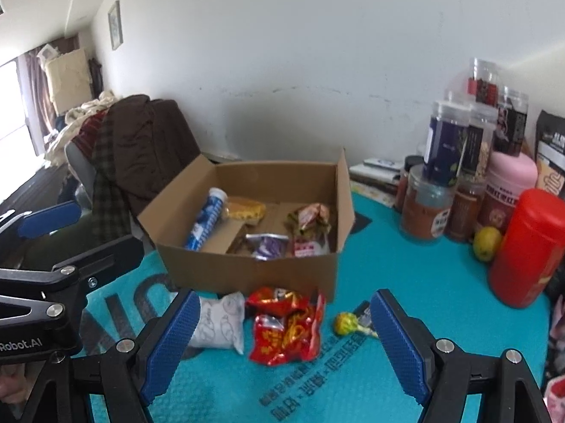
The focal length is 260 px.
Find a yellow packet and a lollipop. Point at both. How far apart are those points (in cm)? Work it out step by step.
Yellow packet: at (245, 209), depth ≈ 42.8 cm
Lollipop: at (347, 322), depth ≈ 26.7 cm
Offset across the image ≈ 18.5 cm
Depth offset = 42.8 - 26.7 = 16.1 cm
Distance = √(offset across the image² + depth offset²) = √(18.5² + 16.1²) = 24.5 cm
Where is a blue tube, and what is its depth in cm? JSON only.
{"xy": [205, 224], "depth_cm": 38.2}
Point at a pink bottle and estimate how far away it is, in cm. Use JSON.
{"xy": [509, 183], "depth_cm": 29.1}
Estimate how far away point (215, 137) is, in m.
1.020
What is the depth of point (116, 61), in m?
1.474
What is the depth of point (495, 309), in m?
0.263
